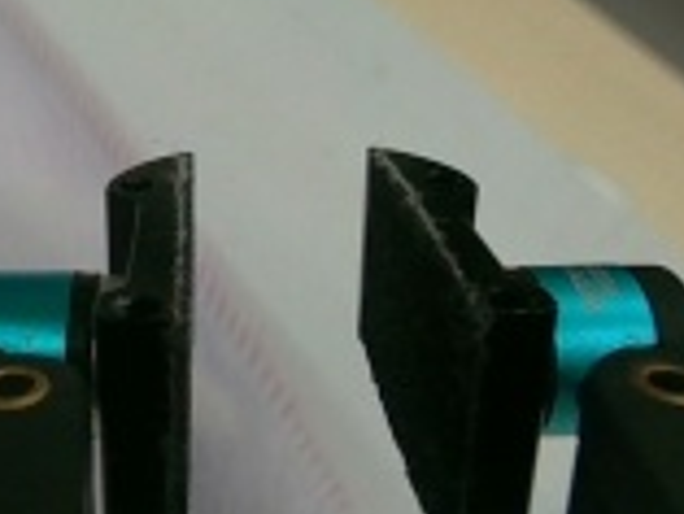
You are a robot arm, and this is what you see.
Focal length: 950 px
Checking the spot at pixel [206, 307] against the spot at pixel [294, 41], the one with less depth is the spot at pixel [206, 307].
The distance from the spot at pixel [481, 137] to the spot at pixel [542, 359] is 22 centimetres.
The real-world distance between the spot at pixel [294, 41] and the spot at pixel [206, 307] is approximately 10 centimetres.
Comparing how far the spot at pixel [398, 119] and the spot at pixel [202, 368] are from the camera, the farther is the spot at pixel [398, 119].
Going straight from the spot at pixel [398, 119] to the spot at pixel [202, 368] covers 10 centimetres.
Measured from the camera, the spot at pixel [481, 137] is 30 centimetres away.
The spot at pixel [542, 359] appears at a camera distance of 8 centimetres.
